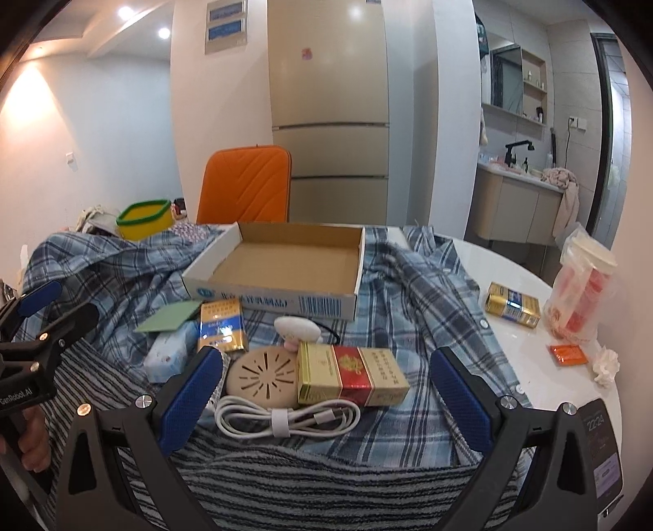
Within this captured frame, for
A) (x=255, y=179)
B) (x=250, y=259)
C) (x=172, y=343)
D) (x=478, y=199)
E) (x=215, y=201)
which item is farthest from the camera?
(x=478, y=199)

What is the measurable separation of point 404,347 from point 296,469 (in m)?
0.172

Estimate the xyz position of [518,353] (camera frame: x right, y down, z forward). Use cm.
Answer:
(23.4, 9.4, 22.7)

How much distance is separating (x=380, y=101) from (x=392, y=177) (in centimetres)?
72.1

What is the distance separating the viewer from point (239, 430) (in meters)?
0.173

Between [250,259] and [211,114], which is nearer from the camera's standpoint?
[250,259]

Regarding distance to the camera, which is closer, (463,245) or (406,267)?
(406,267)

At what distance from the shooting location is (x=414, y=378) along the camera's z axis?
21.3 centimetres

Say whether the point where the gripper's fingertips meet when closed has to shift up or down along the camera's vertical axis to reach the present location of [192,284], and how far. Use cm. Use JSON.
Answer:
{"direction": "up", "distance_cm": 2.4}

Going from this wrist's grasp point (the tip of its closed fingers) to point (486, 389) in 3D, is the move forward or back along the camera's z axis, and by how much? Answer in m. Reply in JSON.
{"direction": "back", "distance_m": 0.061}

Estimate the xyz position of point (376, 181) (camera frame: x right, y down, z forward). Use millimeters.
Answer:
(225, -425, 1064)

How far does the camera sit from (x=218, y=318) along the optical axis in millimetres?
271

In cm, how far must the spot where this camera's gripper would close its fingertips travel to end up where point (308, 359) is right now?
7.6

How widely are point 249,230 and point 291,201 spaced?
0.744 meters

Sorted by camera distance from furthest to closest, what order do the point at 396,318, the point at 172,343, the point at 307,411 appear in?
the point at 396,318
the point at 172,343
the point at 307,411

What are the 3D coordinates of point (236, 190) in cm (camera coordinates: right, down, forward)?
(-24.8, -23.3, 63.1)

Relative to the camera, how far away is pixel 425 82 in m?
0.972

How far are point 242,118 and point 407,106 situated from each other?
3.498 feet

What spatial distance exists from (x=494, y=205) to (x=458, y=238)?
0.949 ft

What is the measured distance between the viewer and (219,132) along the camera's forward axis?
1393 millimetres

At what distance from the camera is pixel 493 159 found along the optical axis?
128.5cm

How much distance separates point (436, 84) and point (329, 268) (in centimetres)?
114.2

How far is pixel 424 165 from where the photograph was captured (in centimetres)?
122.0

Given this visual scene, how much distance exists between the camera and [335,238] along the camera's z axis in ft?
1.414

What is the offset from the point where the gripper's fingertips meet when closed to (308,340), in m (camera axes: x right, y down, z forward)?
(-0.017, 0.020, 0.087)

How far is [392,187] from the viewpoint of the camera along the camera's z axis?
157.8 cm
